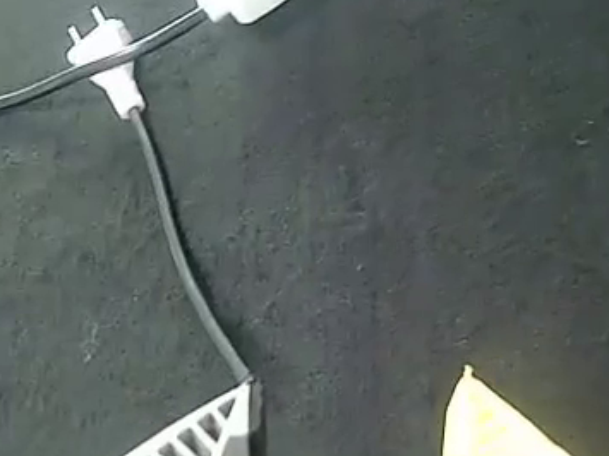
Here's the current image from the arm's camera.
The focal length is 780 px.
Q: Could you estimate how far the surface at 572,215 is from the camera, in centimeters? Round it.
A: 22 cm
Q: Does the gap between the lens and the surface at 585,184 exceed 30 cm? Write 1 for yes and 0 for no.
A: 0
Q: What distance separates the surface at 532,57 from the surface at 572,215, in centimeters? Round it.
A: 6 cm
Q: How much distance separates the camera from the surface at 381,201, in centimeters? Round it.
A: 24 cm
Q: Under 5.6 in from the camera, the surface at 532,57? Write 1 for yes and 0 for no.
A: 0
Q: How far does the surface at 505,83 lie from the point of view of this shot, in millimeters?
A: 243 mm
